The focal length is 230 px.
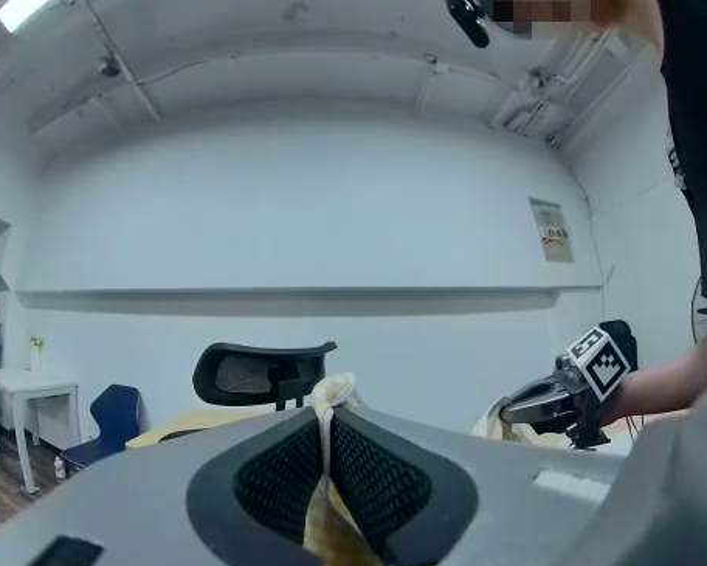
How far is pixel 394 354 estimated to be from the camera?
140.8 cm

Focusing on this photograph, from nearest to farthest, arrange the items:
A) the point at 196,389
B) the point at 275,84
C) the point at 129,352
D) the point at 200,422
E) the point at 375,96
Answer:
1. the point at 196,389
2. the point at 200,422
3. the point at 129,352
4. the point at 275,84
5. the point at 375,96

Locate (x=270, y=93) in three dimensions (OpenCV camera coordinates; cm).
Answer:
(-64.4, -157.7, 155.6)

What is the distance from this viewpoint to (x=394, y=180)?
1537mm

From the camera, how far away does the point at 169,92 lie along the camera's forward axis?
128.4 cm

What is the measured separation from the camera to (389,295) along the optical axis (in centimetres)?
147.8

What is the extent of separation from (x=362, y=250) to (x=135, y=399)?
1830 millimetres

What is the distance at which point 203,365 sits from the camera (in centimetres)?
42.4

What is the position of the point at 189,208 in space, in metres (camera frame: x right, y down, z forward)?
(-1.095, -0.515, 1.325)

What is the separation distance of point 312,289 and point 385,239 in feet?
1.76

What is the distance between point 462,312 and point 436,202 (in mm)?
763

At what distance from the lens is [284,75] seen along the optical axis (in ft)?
4.65

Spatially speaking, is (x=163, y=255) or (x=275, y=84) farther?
(x=275, y=84)

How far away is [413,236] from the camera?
146.4 centimetres

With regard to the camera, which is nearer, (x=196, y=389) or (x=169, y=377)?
(x=196, y=389)

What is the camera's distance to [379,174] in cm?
153.3

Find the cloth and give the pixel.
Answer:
(332, 509)

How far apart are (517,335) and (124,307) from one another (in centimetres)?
287.4
